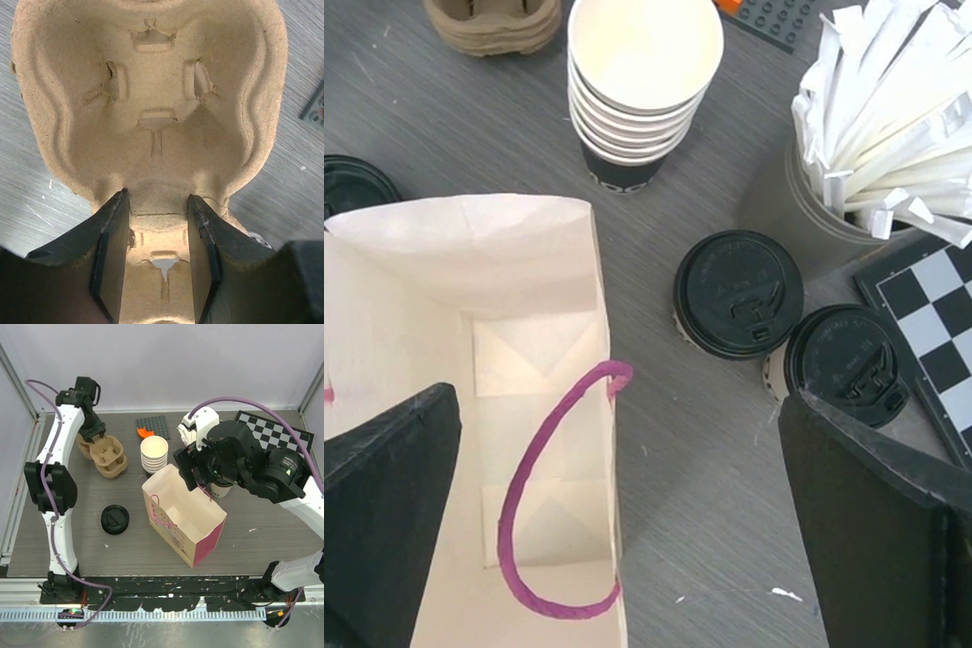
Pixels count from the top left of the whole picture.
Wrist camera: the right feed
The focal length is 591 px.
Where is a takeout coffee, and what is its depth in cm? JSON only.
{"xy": [735, 296], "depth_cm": 39.9}
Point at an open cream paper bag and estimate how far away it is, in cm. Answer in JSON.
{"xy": [456, 254], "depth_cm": 28.1}
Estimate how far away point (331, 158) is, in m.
0.443
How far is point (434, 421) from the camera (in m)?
0.131
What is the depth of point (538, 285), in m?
0.373
